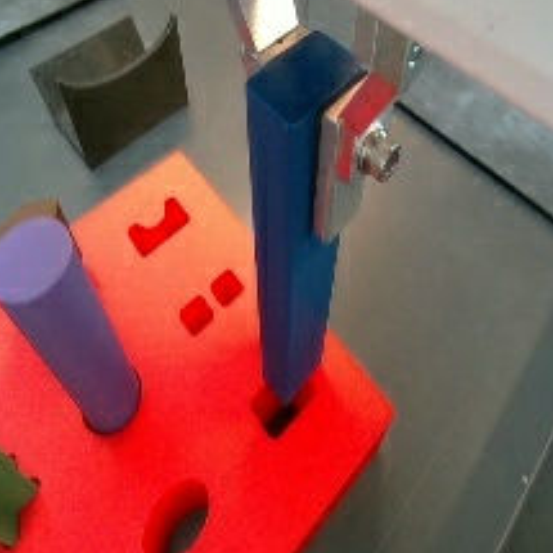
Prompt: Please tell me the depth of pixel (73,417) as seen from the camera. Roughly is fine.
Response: 234 mm

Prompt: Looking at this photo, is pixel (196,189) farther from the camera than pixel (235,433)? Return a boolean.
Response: true

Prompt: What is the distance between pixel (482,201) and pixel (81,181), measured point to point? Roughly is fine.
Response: 387 mm

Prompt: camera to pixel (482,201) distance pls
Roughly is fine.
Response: 379 mm

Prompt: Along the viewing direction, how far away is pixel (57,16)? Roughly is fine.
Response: 525 mm

